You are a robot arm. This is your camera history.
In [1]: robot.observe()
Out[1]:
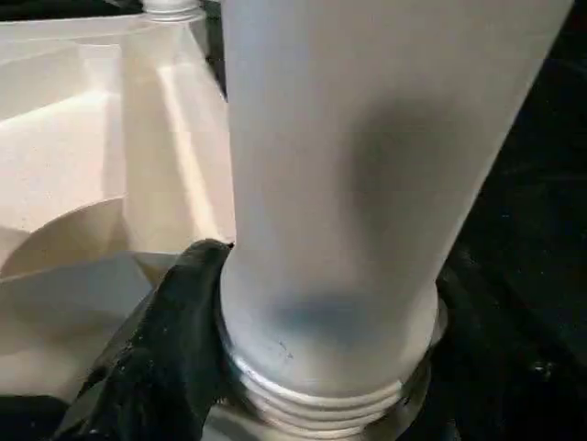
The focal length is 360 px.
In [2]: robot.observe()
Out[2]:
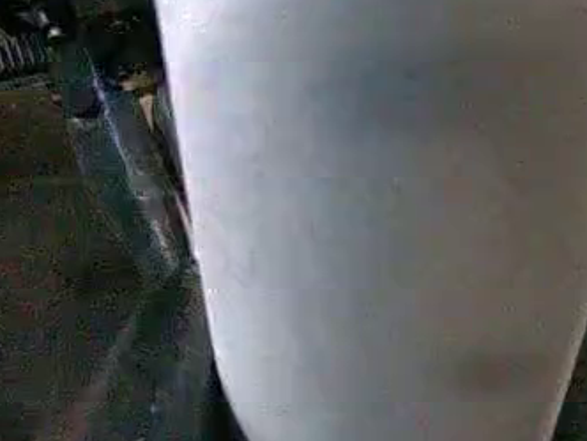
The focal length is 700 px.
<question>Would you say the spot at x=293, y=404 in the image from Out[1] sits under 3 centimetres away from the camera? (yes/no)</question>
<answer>no</answer>
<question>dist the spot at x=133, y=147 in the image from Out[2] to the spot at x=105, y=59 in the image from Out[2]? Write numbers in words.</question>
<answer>two centimetres</answer>
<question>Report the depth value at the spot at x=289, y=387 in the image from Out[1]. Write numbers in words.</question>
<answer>seven centimetres</answer>
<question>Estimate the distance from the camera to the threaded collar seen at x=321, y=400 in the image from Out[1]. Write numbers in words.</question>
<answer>eight centimetres</answer>
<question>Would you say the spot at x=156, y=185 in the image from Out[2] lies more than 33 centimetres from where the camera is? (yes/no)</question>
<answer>no</answer>
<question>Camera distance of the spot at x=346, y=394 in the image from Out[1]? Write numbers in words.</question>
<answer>eight centimetres</answer>
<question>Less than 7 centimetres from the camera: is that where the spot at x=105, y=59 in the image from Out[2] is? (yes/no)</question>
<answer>no</answer>
